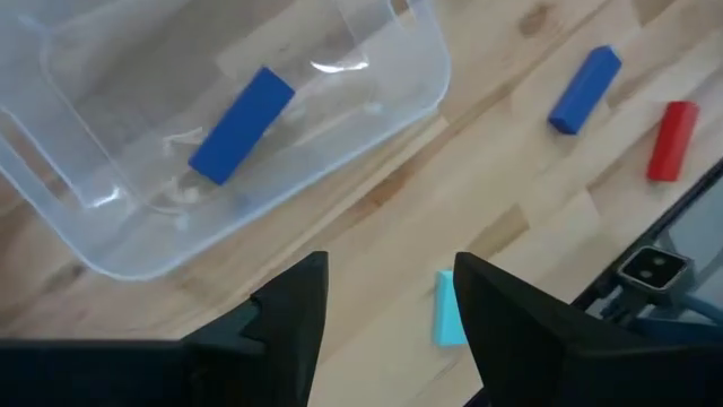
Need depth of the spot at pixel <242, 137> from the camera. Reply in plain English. 222 millimetres from the camera.
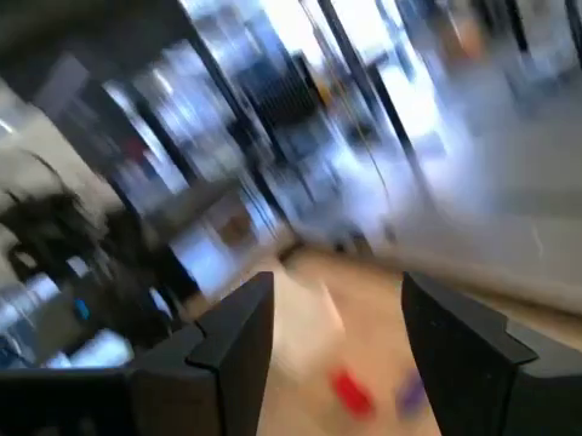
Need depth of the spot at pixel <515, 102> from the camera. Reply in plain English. 3361 millimetres from the camera.
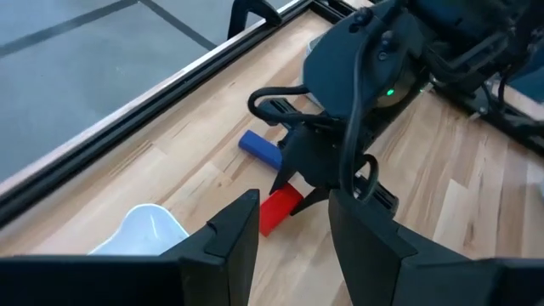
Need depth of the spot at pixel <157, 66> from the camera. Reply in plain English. 1563 millimetres from the camera.
